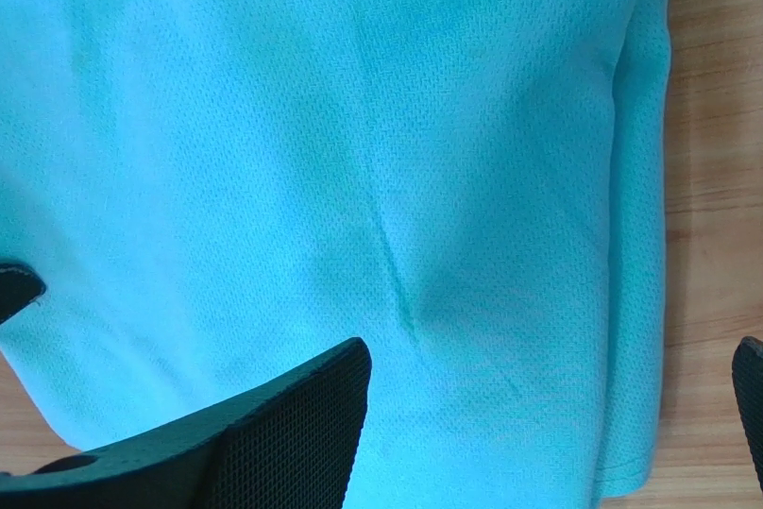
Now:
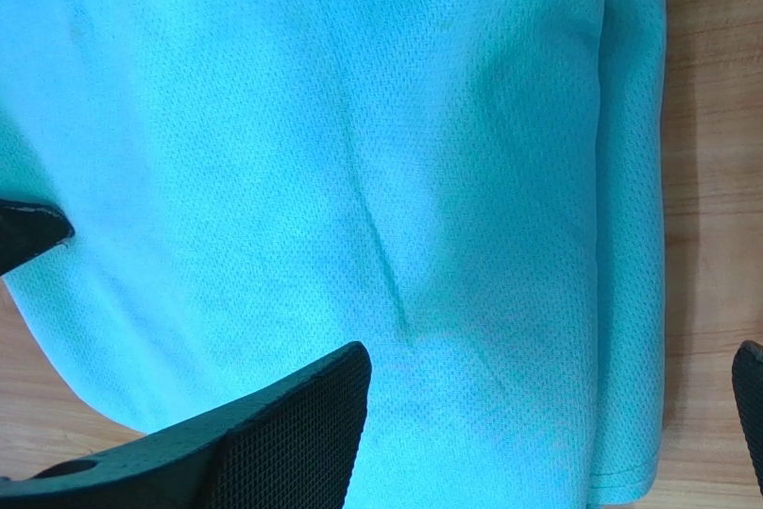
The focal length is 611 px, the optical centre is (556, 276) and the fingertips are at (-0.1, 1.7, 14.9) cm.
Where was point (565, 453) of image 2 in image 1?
[571, 451]
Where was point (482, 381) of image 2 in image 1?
[494, 385]
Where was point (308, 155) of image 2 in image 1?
[327, 175]
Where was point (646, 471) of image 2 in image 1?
[645, 462]
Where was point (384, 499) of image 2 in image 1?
[391, 507]
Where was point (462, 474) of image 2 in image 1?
[471, 477]
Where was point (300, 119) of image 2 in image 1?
[323, 141]
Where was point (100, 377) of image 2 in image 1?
[87, 414]
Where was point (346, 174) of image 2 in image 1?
[364, 193]
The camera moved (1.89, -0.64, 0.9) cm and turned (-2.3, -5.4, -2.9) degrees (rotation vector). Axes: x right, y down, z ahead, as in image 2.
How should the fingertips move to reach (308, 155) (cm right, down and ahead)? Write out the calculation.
Match in image 1: (327, 175)
Lens distortion: small
With the camera's turn undone = (327, 175) rotated by (2.3, 5.4, 2.9) degrees = (395, 143)
Parallax in x = 395 - 308 = 87 px
Pixels from centre = 395 - 556 = -161 px
Depth = (focal length * move right - pixels from centre * move ahead) / parallax = (611 * 1.89 - (-161) * 0.9) / 87 = (1154.79 - (-144.9)) / 87 = 1299.69 / 87 = 14.9 cm
Right of the camera = (x - centre x) * depth / focal length = (308 - 556) * 14.9 / 611 = -6.0 cm
Down from the camera = (y - centre y) * depth / focal length = (155 - 276) * 14.9 / 611 = -3.0 cm
From the fingertips = (right, down, depth) - fingertips = (-6.0, -3.0, 14.9) - (-0.1, 1.7, 14.9) = (-5.9, -4.7, 0.0) cm
Would the fingertips close on that exact spot? no
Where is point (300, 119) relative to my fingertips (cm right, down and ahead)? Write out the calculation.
Match in image 1: (323, 141)
Lens distortion: small
With the camera's turn undone = (323, 141) rotated by (2.3, 5.4, 2.9) degrees = (392, 110)
Parallax in x = 392 - 300 = 92 px
Pixels from centre = 392 - 556 = -164 px
Depth = (focal length * move right - pixels from centre * move ahead) / parallax = (611 * 1.89 - (-164) * 0.9) / 92 = (1154.79 - (-147.6)) / 92 = 1302.39 / 92 = 14.2 cm
Right of the camera = (x - centre x) * depth / focal length = (300 - 556) * 14.2 / 611 = -5.9 cm
Down from the camera = (y - centre y) * depth / focal length = (119 - 276) * 14.2 / 611 = -3.6 cm
From the fingertips = (right, down, depth) - fingertips = (-5.9, -3.6, 14.2) - (-0.1, 1.7, 14.9) = (-5.8, -5.3, -0.7) cm
Would the fingertips close on that exact spot? no
